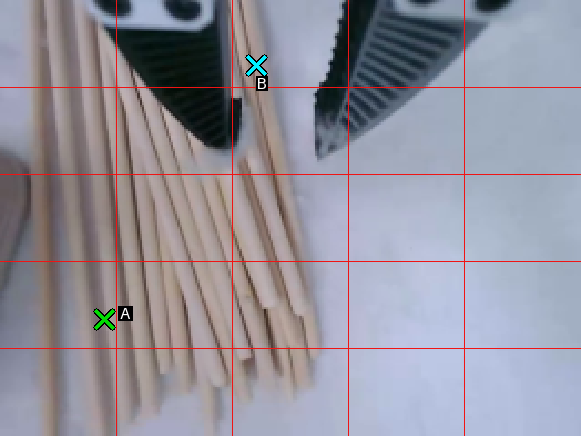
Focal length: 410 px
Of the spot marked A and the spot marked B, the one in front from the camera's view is the spot marked A.
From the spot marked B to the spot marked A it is 106 millimetres.
